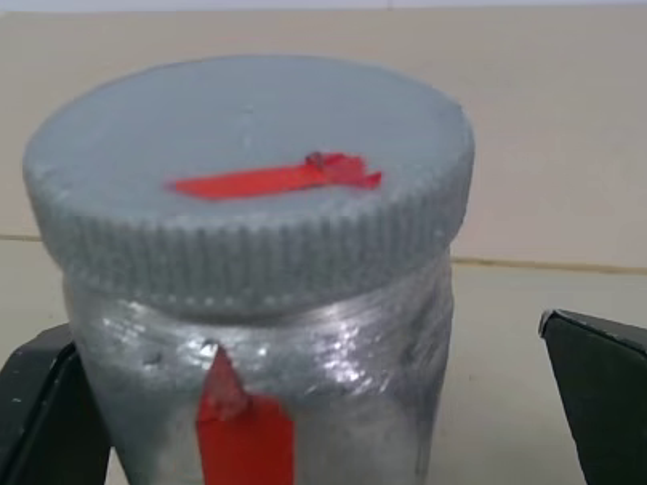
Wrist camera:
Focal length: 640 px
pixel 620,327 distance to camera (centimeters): 9
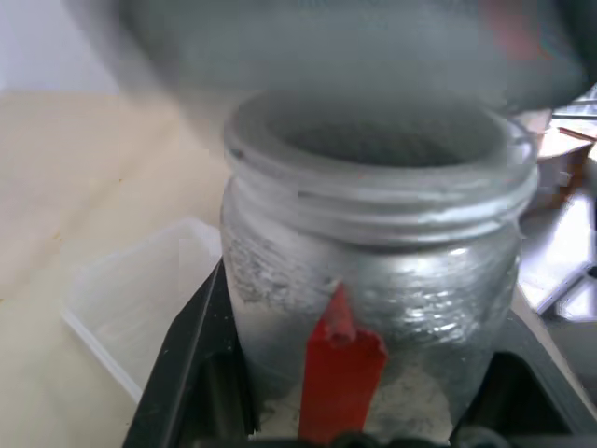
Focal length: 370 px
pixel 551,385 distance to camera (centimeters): 6
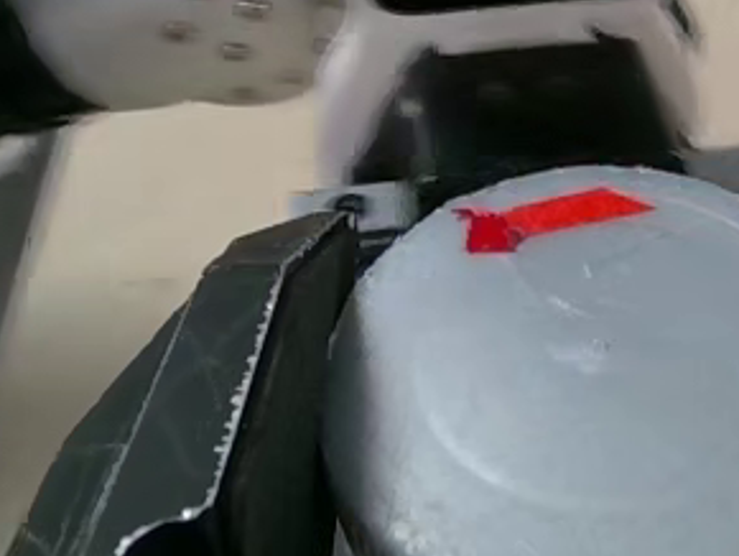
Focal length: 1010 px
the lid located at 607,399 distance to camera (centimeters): 8
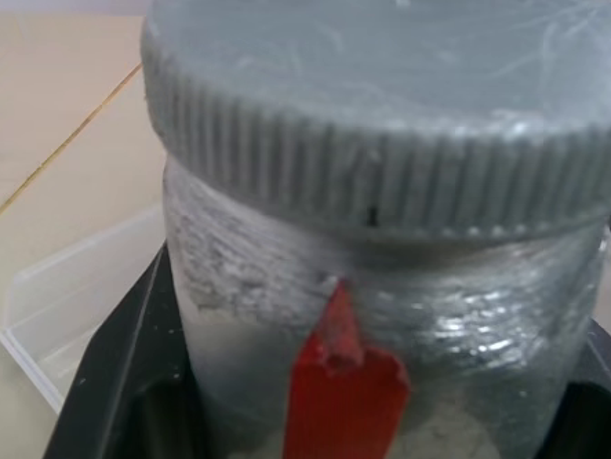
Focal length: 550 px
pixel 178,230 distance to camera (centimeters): 6
